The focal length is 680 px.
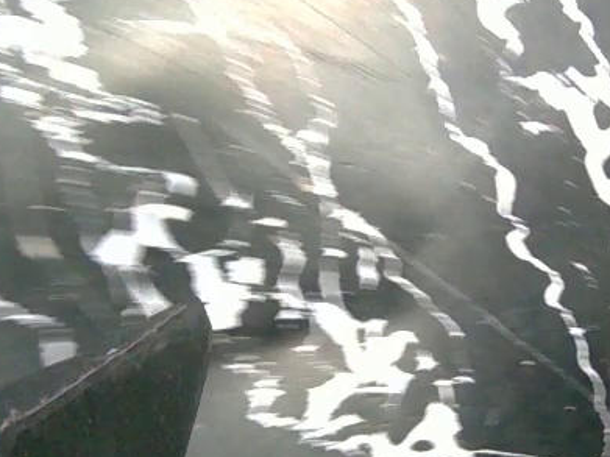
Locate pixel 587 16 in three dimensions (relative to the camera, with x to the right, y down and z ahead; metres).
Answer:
(0.089, -0.067, 0.201)

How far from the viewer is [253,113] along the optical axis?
0.626 ft

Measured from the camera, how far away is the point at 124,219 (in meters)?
0.190

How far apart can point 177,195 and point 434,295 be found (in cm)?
8.2

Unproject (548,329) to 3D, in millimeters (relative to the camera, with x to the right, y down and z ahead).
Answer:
(82, 34, 216)

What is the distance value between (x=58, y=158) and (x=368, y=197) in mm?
83

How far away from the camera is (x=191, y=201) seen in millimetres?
192

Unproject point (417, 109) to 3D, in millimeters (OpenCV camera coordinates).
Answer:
(34, -35, 197)

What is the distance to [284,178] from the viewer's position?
0.639ft

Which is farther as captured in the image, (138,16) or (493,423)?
(493,423)

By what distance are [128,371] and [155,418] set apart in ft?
0.050

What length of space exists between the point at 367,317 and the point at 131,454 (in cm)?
10.2

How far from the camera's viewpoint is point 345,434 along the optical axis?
210 millimetres

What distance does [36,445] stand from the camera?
88 mm

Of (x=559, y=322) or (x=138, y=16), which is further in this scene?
(x=559, y=322)

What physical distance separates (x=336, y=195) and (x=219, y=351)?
56 mm

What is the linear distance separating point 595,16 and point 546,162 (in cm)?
4.9

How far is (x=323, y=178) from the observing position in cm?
19.7

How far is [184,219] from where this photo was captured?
0.631 feet

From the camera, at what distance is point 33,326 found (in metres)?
0.191

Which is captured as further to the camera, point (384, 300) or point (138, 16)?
point (384, 300)
